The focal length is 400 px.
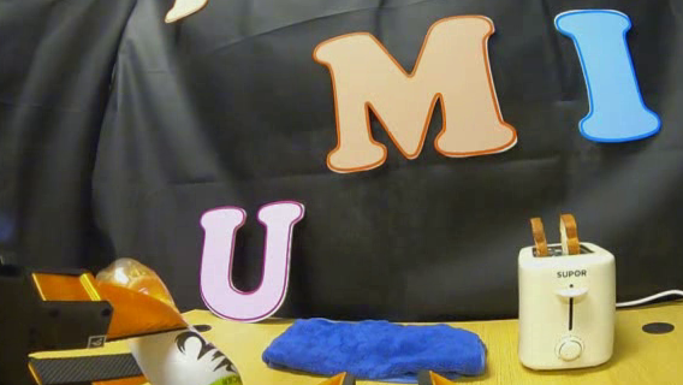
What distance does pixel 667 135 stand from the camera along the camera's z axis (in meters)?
0.499

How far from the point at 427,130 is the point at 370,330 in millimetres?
424

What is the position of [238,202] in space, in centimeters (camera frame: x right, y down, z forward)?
(-24.5, 2.6, 89.1)

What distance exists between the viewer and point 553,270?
0.388 m

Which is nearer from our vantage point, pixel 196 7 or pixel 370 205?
pixel 370 205

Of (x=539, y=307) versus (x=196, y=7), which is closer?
(x=539, y=307)

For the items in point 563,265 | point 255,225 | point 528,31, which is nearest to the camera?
point 563,265

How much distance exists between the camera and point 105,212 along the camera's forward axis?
1108 millimetres

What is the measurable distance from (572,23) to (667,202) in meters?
0.434

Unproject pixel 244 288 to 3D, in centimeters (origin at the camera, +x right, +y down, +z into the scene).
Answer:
(-23.4, 25.3, 86.9)

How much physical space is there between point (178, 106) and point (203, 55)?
0.177 metres

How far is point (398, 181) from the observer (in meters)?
0.735

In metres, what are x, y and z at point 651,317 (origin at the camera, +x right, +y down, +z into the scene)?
(0.527, 0.243, 0.470)

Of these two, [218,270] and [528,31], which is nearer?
[528,31]

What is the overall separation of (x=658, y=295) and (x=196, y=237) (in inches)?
41.23

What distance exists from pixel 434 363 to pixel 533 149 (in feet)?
1.487

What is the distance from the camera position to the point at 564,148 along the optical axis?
1.980ft

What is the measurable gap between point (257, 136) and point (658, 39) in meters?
0.909

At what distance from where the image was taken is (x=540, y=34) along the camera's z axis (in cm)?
62.8

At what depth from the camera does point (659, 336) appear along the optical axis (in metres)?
0.386

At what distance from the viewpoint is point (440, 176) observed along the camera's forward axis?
2.294ft

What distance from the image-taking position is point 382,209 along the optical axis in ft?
2.458

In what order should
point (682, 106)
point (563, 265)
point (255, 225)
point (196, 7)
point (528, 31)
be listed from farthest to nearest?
point (196, 7), point (255, 225), point (528, 31), point (682, 106), point (563, 265)
